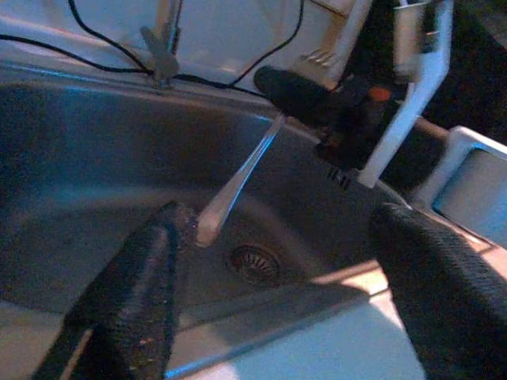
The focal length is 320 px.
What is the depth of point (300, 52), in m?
0.636
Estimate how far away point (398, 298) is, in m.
0.084
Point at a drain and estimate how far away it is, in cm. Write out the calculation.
Pixel: (254, 263)
Opposite edges: (228, 265), (279, 265)
Apparent span = 279 - 228 = 51 px
True span: about 8.4 cm
Distance = focal length * true span / apparent span = 320 * 8.4 / 51 = 52.7 cm
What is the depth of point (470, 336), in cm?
6.1
